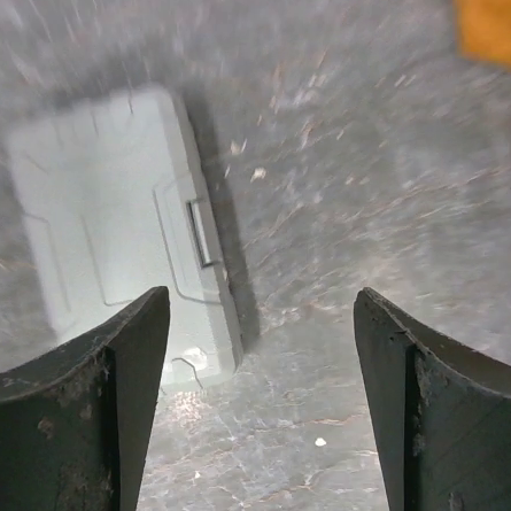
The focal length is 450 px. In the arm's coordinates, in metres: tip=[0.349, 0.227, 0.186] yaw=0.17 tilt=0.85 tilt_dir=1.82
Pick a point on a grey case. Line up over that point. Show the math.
Grey case: at (111, 190)
Going straight down, the gripper lands at: (285, 261)
Error right in the image ~ -0.107 m
Error up in the image ~ 0.049 m
Image right, in the arm's axes = (cos(yaw), sin(yaw)) = (cos(0.17), sin(0.17)) = (0.986, 0.169)
Image up, in the arm's axes = (-sin(yaw), cos(yaw)) = (-0.169, 0.986)
Move = error right * image right + error up * image up = -0.107 * (0.986, 0.169) + 0.049 * (-0.169, 0.986) = (-0.114, 0.030) m
New position = tip + move = (0.349, 0.227) + (-0.114, 0.030) = (0.235, 0.257) m
Distance to move = sqrt((-0.114)**2 + 0.030**2) = 0.118 m
Lined up to begin with (within 0.02 m)? 0.118 >= 0.02, so no
